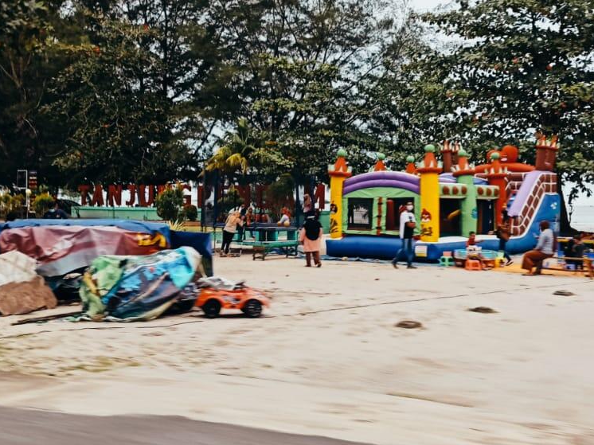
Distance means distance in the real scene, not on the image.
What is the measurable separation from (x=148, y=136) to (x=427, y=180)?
19336 millimetres

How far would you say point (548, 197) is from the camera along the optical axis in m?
30.2

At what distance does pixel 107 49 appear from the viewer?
4029cm

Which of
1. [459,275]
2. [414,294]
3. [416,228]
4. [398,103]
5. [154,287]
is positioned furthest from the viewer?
[398,103]

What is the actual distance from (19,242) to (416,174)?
1545cm

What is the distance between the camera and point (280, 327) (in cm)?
1267

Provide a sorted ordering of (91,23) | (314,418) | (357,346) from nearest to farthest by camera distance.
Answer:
1. (314,418)
2. (357,346)
3. (91,23)

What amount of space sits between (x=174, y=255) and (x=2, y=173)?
111 feet

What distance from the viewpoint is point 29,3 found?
19.2 meters

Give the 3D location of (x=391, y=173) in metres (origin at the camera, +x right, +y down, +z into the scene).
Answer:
(2.96, -1.55, 27.76)

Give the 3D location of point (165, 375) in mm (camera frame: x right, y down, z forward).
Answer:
(-1334, 1555, 9248)

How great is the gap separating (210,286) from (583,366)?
262 inches

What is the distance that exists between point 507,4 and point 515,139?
5347 millimetres

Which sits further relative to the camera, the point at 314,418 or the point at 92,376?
the point at 92,376

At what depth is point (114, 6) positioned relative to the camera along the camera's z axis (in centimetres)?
4631

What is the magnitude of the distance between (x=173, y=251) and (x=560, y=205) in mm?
20662

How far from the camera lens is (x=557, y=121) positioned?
33399 millimetres

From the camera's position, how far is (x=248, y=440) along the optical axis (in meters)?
6.32

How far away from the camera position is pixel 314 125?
38851mm

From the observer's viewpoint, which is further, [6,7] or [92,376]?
[6,7]

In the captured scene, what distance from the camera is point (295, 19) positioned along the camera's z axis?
144 feet

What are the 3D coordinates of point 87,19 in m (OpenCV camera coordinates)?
(-10.43, -10.15, 45.22)

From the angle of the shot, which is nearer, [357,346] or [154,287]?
[357,346]
